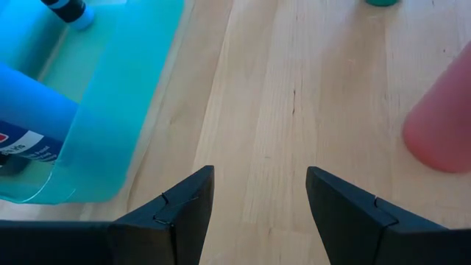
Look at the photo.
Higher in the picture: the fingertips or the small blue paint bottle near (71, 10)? The small blue paint bottle near (71, 10) is higher in the picture.
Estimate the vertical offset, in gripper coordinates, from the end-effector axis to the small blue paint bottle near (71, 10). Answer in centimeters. The gripper should go 10 centimeters up.
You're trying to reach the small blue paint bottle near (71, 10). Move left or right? Easy: left.
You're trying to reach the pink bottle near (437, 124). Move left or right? Easy: right.
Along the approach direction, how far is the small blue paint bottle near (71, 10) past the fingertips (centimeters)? 21 centimeters in the pointing direction.
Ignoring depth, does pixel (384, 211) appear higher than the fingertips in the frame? No.
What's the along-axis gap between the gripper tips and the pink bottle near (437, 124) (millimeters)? 22 millimeters.
